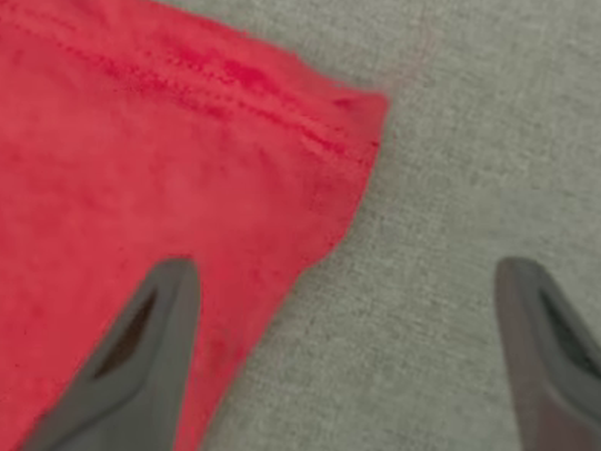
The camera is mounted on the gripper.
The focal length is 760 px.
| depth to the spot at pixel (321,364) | 16.9 centimeters. |
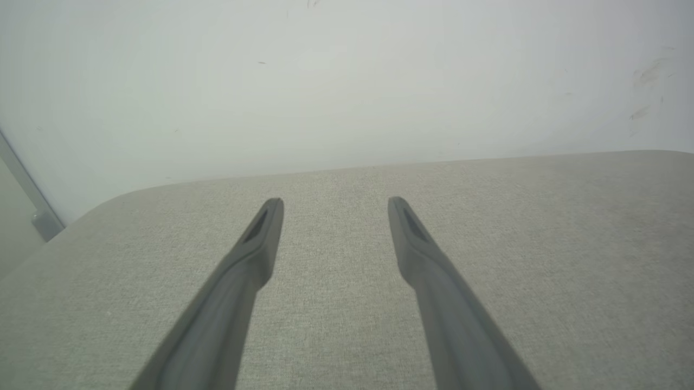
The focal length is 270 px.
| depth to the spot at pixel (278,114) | 55.8 centimeters. |
